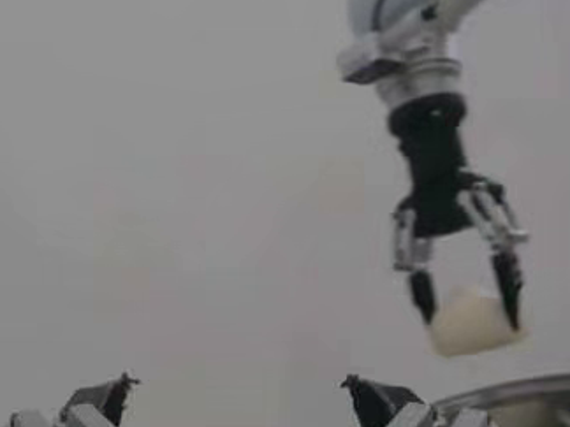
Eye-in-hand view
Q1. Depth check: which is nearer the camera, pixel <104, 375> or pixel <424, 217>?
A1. pixel <424, 217>

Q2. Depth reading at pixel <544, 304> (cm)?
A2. around 88.9 cm

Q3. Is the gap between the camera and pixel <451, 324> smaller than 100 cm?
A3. yes

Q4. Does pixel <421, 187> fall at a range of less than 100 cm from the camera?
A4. yes

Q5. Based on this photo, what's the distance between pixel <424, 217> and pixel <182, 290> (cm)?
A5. around 34.1 cm

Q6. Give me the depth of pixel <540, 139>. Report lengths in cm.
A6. around 97.4 cm

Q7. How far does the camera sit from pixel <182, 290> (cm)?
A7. around 71.7 cm

